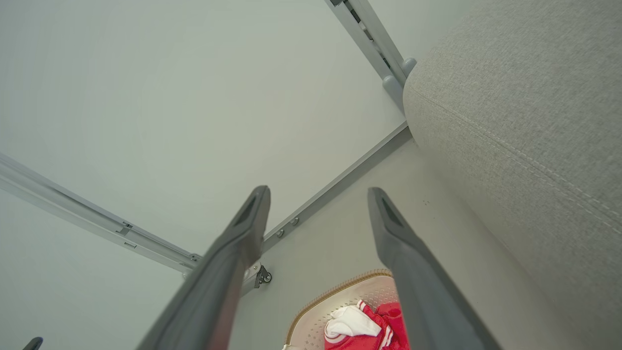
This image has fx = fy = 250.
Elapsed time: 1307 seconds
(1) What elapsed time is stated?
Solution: The stated elapsed time is 1307 seconds.
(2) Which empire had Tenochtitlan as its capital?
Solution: The Aztec Empire
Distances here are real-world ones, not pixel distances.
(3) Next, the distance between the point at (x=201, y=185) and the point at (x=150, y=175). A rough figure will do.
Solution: 15 cm.
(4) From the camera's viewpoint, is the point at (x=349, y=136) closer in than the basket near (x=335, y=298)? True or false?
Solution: False.
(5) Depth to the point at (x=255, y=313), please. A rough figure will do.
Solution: 84 cm.
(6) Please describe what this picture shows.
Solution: Two grey gripper fingers extend over a pale floor towards a beige container of red and white fabric, with white panels to the left and a large grey upholstered object to the right.
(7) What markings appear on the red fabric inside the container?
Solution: White stripes
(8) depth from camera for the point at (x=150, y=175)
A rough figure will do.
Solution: 76 cm.
